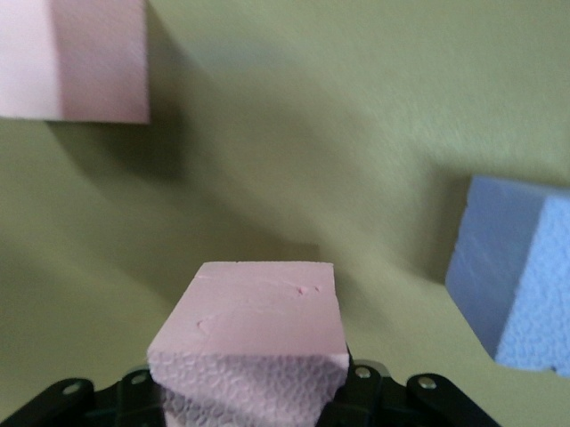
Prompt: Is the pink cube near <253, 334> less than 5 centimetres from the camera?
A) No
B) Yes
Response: A)

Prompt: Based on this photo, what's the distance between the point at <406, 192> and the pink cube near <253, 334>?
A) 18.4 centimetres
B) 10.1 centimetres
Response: B)

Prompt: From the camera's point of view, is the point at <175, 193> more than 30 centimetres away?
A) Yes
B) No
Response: B)

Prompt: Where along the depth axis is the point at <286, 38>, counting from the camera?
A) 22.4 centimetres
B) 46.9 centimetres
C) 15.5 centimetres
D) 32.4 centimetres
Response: C)

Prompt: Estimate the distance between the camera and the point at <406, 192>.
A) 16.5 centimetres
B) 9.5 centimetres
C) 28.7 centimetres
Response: A)

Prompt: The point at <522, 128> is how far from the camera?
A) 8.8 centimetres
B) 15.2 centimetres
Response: B)

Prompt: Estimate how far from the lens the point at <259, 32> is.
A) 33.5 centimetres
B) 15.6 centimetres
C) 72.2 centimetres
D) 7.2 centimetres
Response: B)

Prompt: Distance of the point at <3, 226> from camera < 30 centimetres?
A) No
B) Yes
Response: B)

